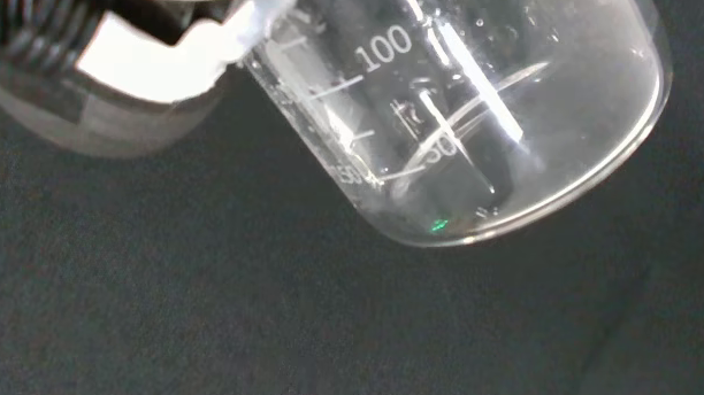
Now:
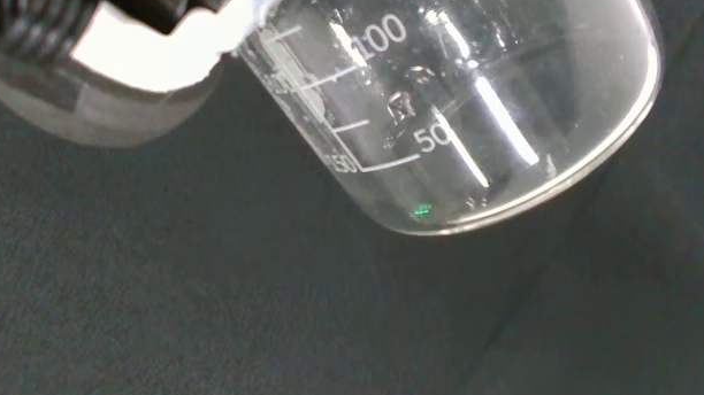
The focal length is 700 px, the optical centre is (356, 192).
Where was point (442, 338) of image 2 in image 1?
[530, 359]
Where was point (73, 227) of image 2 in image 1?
[110, 250]
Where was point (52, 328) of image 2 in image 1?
[96, 357]
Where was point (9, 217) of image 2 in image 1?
[45, 242]
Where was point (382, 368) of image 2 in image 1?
[462, 394]
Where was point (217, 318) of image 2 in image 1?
[271, 342]
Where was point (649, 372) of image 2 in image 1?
out of view
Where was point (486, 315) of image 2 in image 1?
[581, 331]
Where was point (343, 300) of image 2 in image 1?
[410, 318]
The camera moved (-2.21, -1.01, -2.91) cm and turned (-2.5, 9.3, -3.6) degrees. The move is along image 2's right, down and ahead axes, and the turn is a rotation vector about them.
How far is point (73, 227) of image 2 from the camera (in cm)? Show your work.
Same point in image 1: (110, 250)
Lens distortion: small
Without the rotation = (110, 250) rotated by (2.5, -9.3, 3.6) degrees = (-28, 202)
Shift in x = -28 - 73 = -101 px
Pixels from centre = -28 - 356 = -384 px
Depth = (focal length · move right - pixels from centre · move ahead) / shift = (700 · (-2.21) - (-384) · (-2.91)) / (-101) = (-1547 - 1117.44) / (-101) = -2664.44 / (-101) = 26.4 cm
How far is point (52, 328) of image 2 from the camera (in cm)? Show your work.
Same point in image 1: (96, 357)
Lens distortion: small
Without the rotation = (96, 357) rotated by (2.5, -9.3, 3.6) degrees = (-50, 315)
Shift in x = -50 - 52 = -102 px
Pixels from centre = -50 - 356 = -406 px
Depth = (focal length · move right - pixels from centre · move ahead) / shift = (700 · (-2.21) - (-406) · (-2.91)) / (-102) = (-1547 - 1181.46) / (-102) = -2728.46 / (-102) = 26.7 cm
